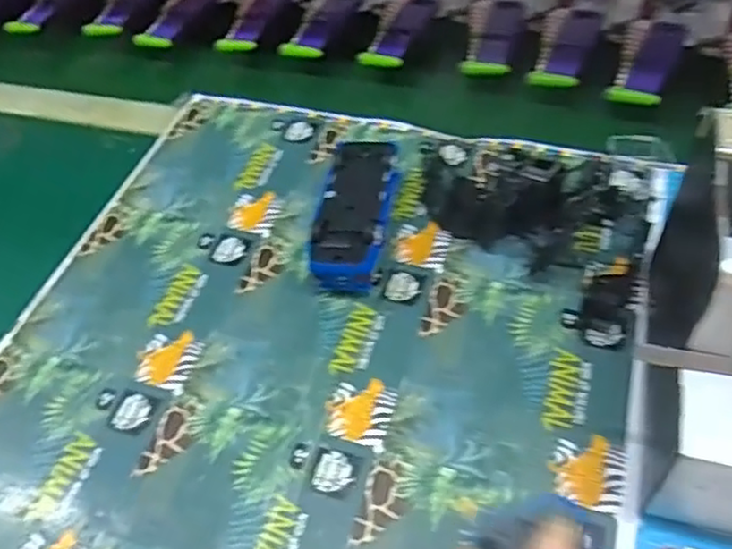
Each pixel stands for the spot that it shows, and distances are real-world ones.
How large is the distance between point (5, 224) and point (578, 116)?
0.514 meters

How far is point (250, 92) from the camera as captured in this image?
0.711m

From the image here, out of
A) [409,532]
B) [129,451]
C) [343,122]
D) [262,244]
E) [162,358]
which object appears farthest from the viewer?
[343,122]

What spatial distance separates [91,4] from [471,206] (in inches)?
21.94

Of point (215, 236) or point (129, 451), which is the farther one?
point (215, 236)

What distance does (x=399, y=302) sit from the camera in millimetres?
478

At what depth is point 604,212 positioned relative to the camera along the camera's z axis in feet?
1.606

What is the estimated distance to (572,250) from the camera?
49.6 centimetres

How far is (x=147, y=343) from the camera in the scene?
46.9cm

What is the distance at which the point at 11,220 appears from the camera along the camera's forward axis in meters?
0.579

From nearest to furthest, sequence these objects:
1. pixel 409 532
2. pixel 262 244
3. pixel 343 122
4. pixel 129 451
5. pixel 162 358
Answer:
pixel 409 532
pixel 129 451
pixel 162 358
pixel 262 244
pixel 343 122

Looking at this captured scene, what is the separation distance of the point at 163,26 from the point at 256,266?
358 millimetres

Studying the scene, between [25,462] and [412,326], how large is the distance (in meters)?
0.265

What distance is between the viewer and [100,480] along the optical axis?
0.409 m

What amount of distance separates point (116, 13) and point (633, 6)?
541 millimetres

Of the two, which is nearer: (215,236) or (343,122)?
(215,236)

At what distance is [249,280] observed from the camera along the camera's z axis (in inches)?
19.66

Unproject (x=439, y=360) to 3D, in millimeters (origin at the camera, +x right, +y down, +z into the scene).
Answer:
(49, 58, 443)

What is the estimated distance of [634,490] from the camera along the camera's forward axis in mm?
377

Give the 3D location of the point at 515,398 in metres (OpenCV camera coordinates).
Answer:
(0.095, 0.079, 0.420)

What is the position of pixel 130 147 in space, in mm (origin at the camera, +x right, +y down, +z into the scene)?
(-214, -115, 602)

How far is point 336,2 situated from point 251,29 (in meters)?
0.099

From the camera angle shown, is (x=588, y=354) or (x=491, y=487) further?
(x=588, y=354)
